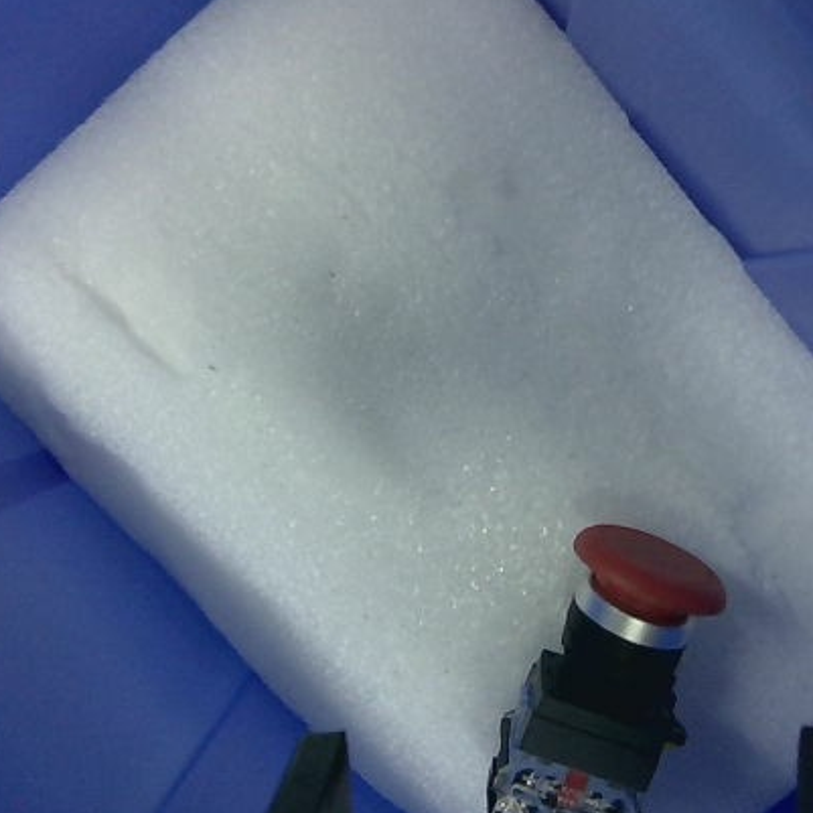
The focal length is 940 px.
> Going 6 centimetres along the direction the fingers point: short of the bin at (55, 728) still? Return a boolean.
false
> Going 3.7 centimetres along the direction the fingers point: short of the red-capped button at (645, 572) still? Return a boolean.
true
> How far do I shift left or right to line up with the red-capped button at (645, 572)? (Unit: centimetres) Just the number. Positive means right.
+2.2
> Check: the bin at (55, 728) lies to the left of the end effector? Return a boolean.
true
